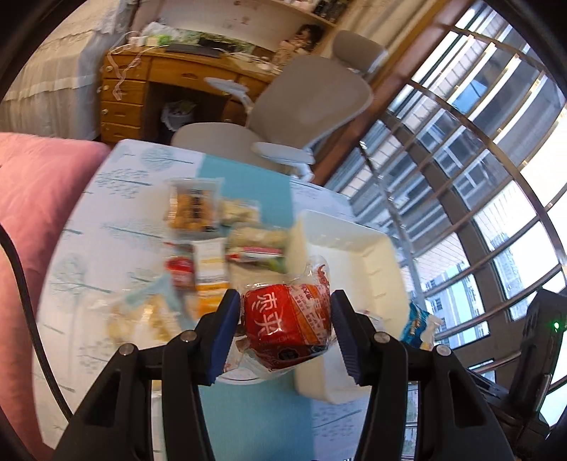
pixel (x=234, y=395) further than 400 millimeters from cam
No

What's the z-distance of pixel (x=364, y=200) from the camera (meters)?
It's roughly 0.793 meters from the lens.

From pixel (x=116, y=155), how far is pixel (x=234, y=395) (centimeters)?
Close to 52.8 centimeters.

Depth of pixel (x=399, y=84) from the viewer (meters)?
Its depth is about 0.628 meters.

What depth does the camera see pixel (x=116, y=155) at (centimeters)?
I'd say 36.3 centimeters.

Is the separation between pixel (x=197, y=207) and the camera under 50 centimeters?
Yes

